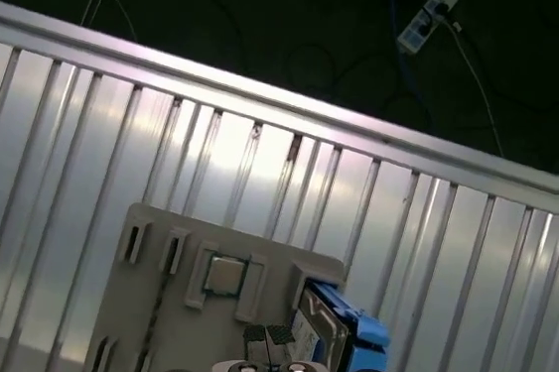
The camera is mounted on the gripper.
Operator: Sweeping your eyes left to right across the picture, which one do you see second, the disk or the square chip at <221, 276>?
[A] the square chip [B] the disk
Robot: [B]
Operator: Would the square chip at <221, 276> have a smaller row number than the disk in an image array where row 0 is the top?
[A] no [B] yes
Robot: [B]
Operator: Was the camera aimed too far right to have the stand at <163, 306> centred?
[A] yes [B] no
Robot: [A]
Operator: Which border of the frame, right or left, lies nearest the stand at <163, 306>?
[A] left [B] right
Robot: [A]
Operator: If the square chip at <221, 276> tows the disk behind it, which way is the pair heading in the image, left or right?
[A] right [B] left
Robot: [B]
